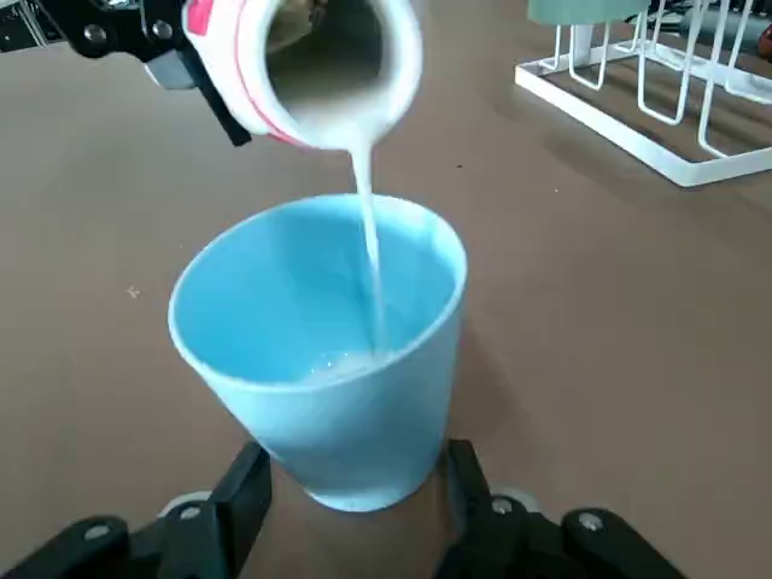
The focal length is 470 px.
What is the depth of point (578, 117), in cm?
35.8
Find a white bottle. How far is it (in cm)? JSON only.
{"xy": [350, 79], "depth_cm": 12.2}
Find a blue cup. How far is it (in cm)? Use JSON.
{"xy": [272, 316], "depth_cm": 15.5}
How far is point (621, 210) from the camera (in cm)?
26.4
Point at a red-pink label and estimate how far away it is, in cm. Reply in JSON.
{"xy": [197, 23], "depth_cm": 12.4}
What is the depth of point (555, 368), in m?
0.19
